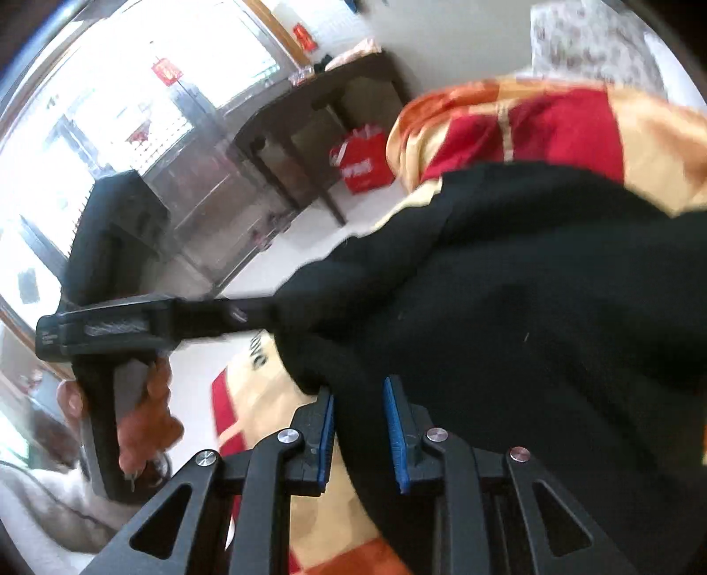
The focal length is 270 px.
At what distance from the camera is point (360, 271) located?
17.6cm

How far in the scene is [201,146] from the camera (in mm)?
1419

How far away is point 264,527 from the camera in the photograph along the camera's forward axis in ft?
0.14

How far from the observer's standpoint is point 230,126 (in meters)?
1.45

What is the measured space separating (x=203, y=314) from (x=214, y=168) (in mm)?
2030

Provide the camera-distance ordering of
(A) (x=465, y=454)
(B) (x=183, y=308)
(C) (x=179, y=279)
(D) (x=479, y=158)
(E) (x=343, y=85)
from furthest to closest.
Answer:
1. (C) (x=179, y=279)
2. (E) (x=343, y=85)
3. (D) (x=479, y=158)
4. (B) (x=183, y=308)
5. (A) (x=465, y=454)

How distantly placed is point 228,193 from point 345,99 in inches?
45.52

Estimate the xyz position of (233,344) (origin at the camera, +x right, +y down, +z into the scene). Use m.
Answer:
(-0.680, 0.180, 1.403)

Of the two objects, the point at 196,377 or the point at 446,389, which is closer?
the point at 446,389

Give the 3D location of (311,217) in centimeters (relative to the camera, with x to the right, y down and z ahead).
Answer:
(-31.4, -67.3, 183.8)

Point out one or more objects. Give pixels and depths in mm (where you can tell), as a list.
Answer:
- pants (529, 310): 107 mm
- dark wooden table (318, 101)

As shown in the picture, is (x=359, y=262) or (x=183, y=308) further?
(x=359, y=262)

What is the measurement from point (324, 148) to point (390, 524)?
2.36 metres

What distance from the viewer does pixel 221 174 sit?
5.338 ft

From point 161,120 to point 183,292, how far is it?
1.34 m

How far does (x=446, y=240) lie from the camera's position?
17.5 centimetres

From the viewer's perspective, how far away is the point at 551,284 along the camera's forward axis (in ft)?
0.35

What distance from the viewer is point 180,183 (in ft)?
4.81
